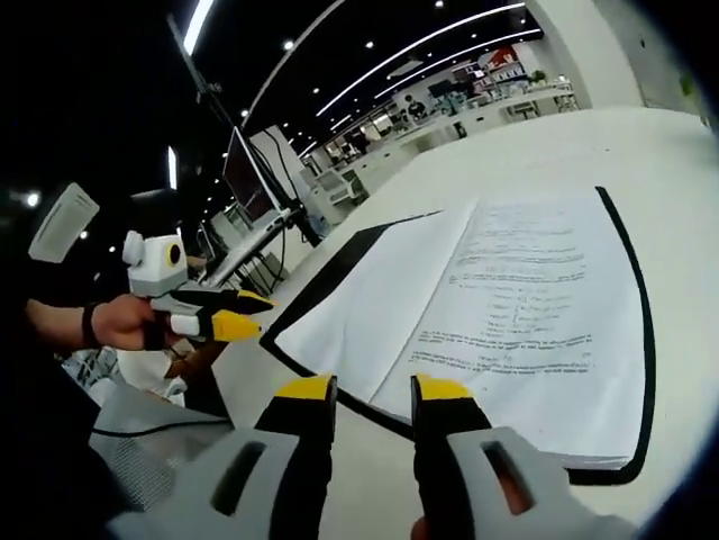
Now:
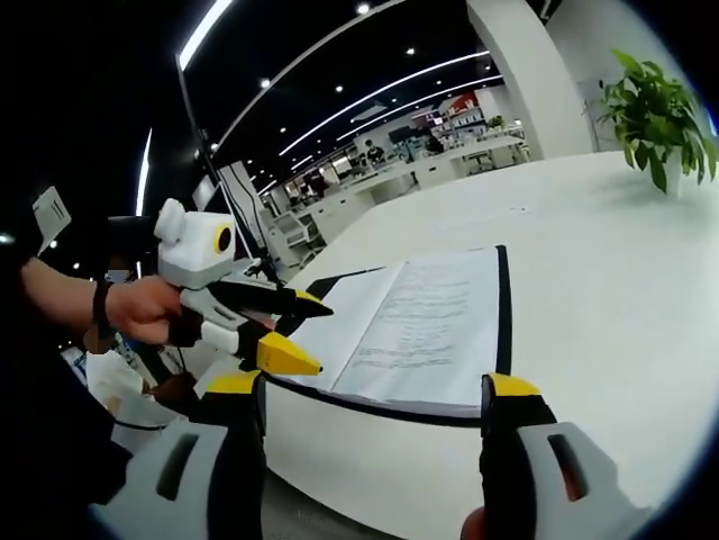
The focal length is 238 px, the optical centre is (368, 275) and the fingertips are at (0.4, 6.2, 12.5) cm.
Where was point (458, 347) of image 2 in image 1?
[593, 339]
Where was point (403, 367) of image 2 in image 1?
[501, 372]
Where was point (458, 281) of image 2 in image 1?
[561, 229]
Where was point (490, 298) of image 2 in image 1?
[614, 256]
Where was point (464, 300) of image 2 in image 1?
[579, 257]
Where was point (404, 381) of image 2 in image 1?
[509, 401]
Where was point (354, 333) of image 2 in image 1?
[413, 303]
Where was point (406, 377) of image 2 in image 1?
[510, 393]
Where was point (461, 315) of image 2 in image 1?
[580, 280]
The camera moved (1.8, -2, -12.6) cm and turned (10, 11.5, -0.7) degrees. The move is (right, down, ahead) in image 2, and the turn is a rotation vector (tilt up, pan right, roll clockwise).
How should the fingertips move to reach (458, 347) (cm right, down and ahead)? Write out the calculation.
Match in image 1: (593, 339)
Lens distortion: too large to triangulate
Depth by eye ~ 23.6 cm
Right of the camera ~ 9.7 cm
Down from the camera ~ 7.7 cm
Offset = (right, down, depth) - fingertips = (9.7, 7.7, 23.6) - (0.4, 6.2, 12.5) = (9.3, 1.5, 11.1) cm
Would closing now pinch that exact spot? no
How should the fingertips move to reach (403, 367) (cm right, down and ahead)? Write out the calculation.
Match in image 1: (501, 372)
Lens distortion: too large to triangulate
Depth by eye ~ 25.0 cm
Right of the camera ~ 3.9 cm
Down from the camera ~ 10.2 cm
Offset = (right, down, depth) - fingertips = (3.9, 10.2, 25.0) - (0.4, 6.2, 12.5) = (3.5, 4.0, 12.5) cm
Would closing now pinch that exact spot? no
